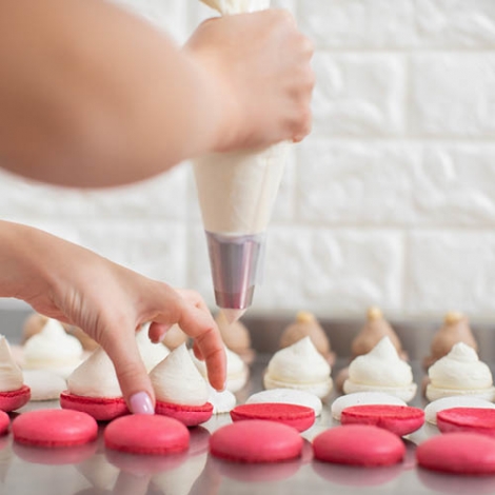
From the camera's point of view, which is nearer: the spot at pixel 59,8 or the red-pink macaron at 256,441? Closer: the spot at pixel 59,8
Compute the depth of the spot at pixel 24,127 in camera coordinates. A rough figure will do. Roughly 601 millimetres.
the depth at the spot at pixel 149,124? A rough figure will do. I'd estimate 621 millimetres.
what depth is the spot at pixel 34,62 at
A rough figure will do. It's 596 millimetres away.
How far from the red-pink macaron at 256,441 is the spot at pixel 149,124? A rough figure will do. That's roughly 200 millimetres.
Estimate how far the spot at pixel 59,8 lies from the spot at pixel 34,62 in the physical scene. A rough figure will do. I'd say 26 millimetres.
